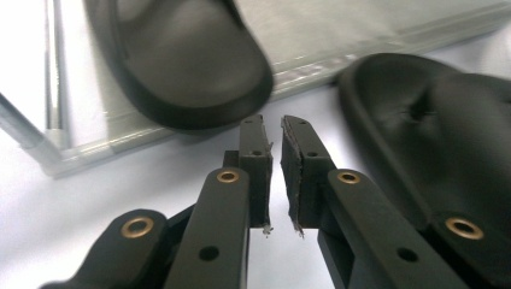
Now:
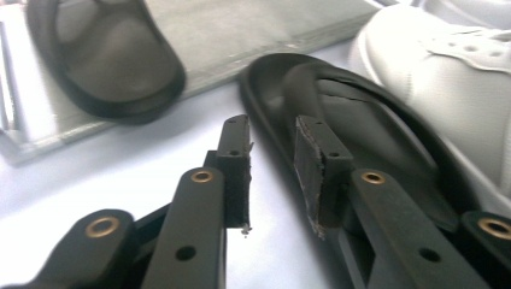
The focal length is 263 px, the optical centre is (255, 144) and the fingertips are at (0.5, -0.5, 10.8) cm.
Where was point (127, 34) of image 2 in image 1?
[198, 14]
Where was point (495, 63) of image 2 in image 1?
out of view
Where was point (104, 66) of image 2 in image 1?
[169, 54]
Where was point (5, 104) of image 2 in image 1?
[51, 94]
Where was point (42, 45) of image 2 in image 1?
[99, 23]
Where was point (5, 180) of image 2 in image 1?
[42, 193]
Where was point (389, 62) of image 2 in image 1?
out of view
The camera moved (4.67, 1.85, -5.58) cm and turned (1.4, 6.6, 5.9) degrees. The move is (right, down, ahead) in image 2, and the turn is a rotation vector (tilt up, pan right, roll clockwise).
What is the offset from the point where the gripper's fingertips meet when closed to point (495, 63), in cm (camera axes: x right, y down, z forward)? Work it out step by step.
In image 1: out of view, so can't triangulate
Depth by eye ≈ 16.2 cm
Right of the camera ≈ 15.0 cm
Down from the camera ≈ -5.1 cm
From the fingertips = (right, down, depth) - fingertips = (15.0, -5.1, 16.2) - (0.5, -0.5, 10.8) = (14.5, -4.6, 5.4) cm
Between the fingers? no
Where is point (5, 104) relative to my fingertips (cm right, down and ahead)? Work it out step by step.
In image 1: (51, 94)
Lens distortion: small
With the camera's turn undone = (51, 94) rotated by (-1.4, -6.6, -5.9) degrees = (-6, 121)
Parallax in y = 121 - 104 = 17 px
Pixels from centre = 121 - 144 = -23 px
Depth = (focal length · move down - pixels from centre · move ahead) / parallax = (263 · 1.85 - (-23) · (-5.58)) / 17 = (486.55 - 128.34) / 17 = 358.21 / 17 = 21.1 cm
Right of the camera ≈ -20.3 cm
Down from the camera ≈ -3.3 cm
From the fingertips = (right, down, depth) - fingertips = (-20.3, -3.3, 21.1) - (0.5, -0.5, 10.8) = (-20.8, -2.8, 10.3) cm
Between the fingers? no
